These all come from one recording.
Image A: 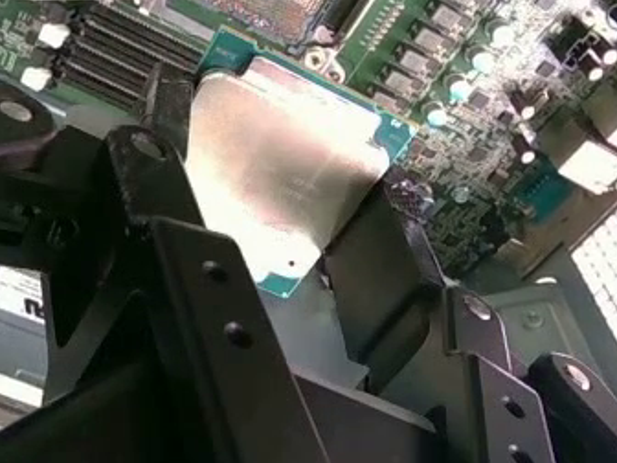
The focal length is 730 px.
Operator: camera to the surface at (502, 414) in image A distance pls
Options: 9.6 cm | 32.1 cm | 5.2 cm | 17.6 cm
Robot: 9.6 cm
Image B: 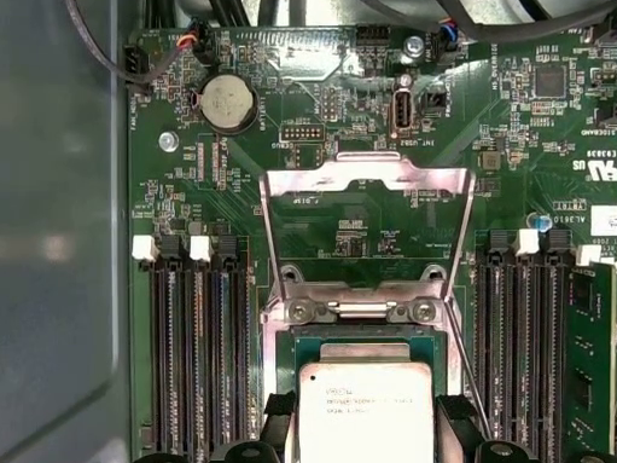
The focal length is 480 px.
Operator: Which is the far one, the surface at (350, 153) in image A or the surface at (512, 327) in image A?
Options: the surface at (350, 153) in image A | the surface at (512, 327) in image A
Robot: the surface at (512, 327) in image A
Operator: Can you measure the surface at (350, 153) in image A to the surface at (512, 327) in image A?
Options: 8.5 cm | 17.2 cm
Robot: 17.2 cm
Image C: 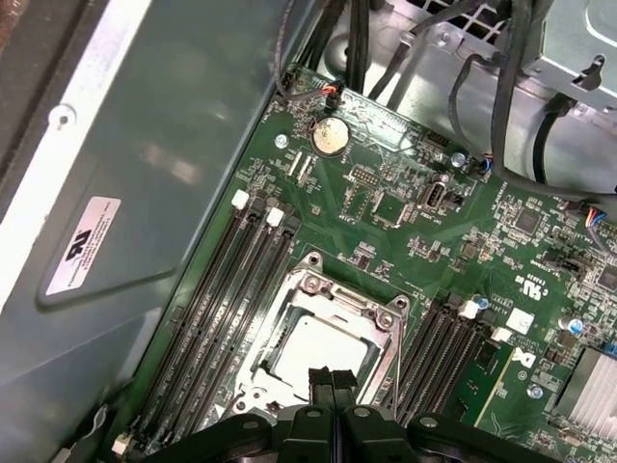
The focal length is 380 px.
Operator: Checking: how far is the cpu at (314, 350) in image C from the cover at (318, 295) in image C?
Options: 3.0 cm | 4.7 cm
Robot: 3.0 cm
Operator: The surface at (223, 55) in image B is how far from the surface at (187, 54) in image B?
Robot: 1.4 cm
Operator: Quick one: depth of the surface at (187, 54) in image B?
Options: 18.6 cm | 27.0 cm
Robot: 18.6 cm
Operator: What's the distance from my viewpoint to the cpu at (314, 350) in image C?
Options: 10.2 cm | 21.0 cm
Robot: 21.0 cm
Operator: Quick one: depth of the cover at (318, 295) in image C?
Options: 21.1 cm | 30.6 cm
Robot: 21.1 cm
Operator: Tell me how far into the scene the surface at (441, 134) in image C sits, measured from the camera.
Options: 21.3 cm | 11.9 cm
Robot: 21.3 cm
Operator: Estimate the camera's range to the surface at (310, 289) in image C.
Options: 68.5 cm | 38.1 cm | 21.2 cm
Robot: 21.2 cm
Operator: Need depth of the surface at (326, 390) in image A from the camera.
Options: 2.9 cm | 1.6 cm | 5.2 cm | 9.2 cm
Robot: 9.2 cm
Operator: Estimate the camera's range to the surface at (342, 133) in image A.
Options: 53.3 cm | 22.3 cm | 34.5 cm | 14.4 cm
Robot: 14.4 cm
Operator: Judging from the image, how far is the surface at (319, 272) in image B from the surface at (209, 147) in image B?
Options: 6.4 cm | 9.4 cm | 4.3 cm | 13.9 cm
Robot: 6.4 cm
